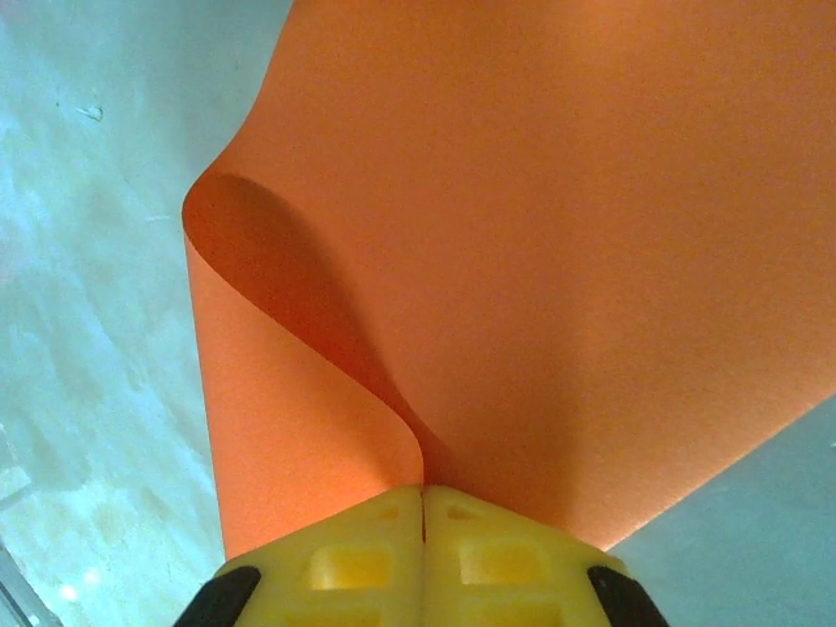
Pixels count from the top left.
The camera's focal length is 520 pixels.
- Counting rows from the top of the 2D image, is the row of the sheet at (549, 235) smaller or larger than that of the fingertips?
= smaller
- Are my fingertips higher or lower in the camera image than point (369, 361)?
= lower
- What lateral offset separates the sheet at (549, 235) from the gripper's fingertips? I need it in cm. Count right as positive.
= 1.8
